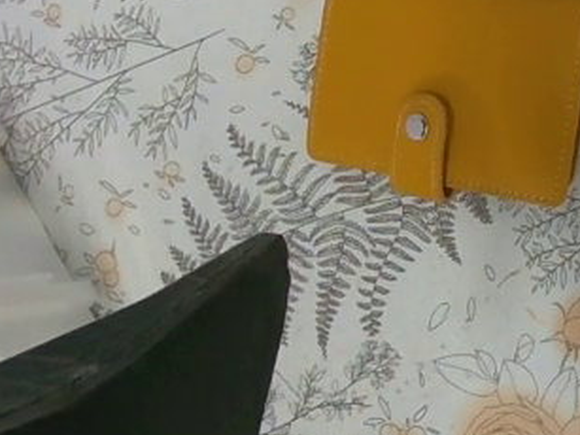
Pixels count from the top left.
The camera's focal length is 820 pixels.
Operator: What depth does the camera see the spot at (36, 91) at?
Robot: Roughly 40.6 centimetres.
Operator: Estimate the camera's range to the spot at (359, 14).
Robot: It's 30.0 centimetres away.
Operator: What's the z-distance of the spot at (23, 417) from the camera?
Robot: Around 7.8 centimetres.
Operator: Estimate the real-world distance between the spot at (395, 432) and the spot at (63, 182).
Robot: 18.9 centimetres
Operator: Depth estimate for the spot at (184, 203), please.
Robot: Maybe 36.4 centimetres.
Operator: How far does the camera sit from the spot at (108, 400)?
Robot: I'd estimate 9.0 centimetres.
Operator: Taking 97 centimetres as the threshold, is the spot at (63, 182) beyond it from the camera?
Robot: No
